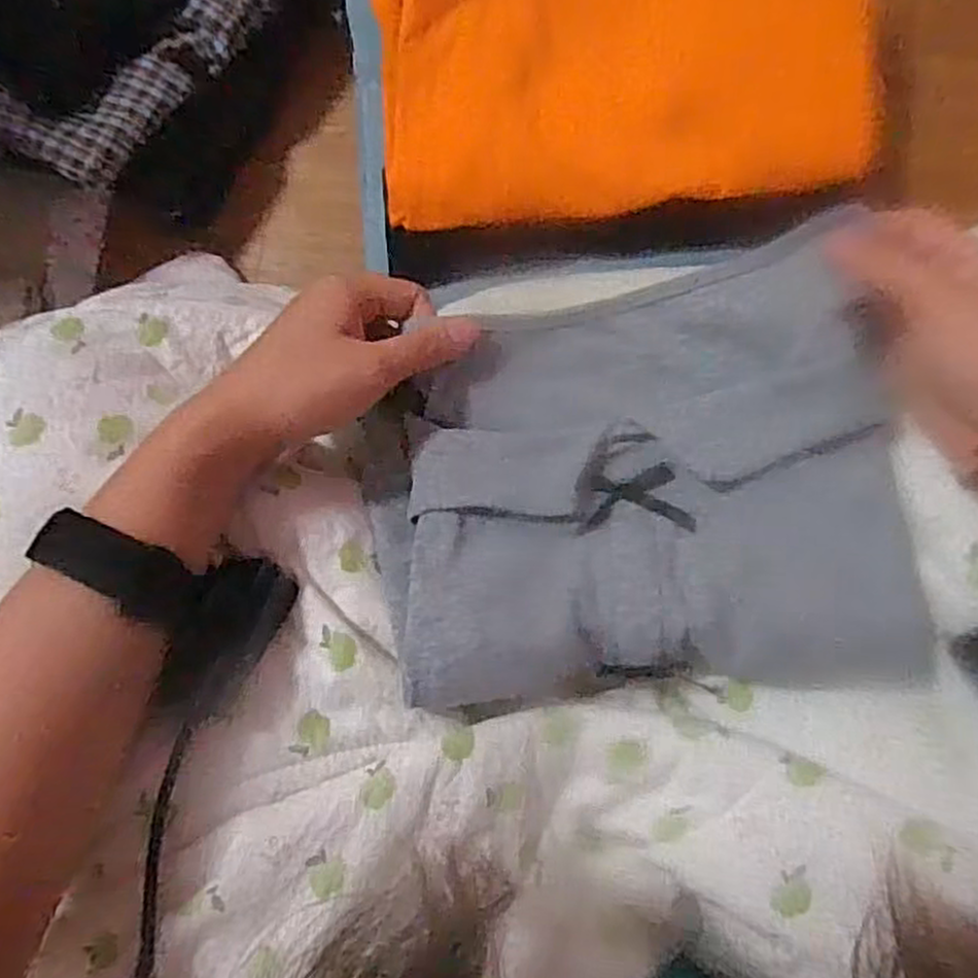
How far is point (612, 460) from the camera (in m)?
0.34
